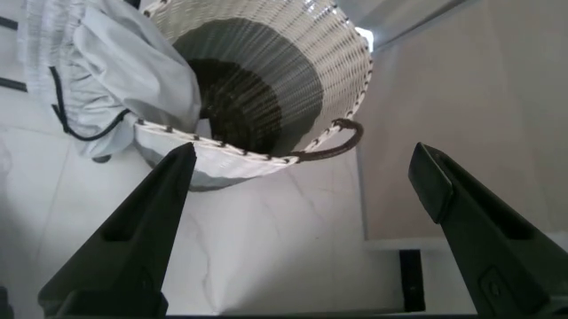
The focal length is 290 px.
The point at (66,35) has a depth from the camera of 29 cm.
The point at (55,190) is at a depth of 63 cm.
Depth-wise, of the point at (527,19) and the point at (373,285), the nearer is the point at (527,19).
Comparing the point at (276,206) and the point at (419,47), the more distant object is the point at (419,47).
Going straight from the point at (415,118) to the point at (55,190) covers 111 cm.
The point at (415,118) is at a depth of 106 cm.
